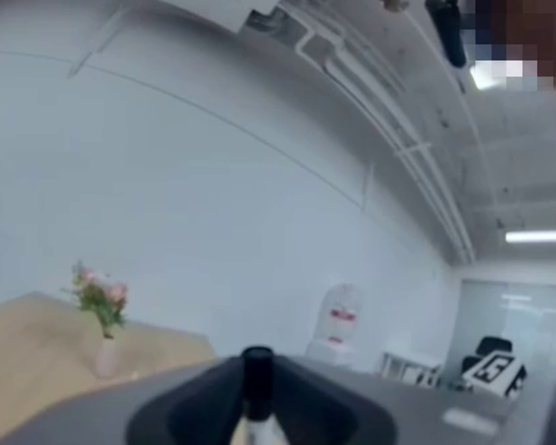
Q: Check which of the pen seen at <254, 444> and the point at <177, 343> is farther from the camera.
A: the point at <177, 343>
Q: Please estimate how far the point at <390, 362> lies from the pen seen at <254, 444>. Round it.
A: approx. 2.9 m
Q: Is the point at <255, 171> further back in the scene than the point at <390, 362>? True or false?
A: false
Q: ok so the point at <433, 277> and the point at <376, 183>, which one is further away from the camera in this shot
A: the point at <433, 277>
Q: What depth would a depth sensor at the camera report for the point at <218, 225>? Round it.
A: approx. 1.2 m
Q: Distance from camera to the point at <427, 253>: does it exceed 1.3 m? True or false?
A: true
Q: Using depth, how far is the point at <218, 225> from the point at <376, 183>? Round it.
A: approx. 1.9 m
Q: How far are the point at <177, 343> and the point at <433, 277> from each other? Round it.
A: approx. 4.0 m
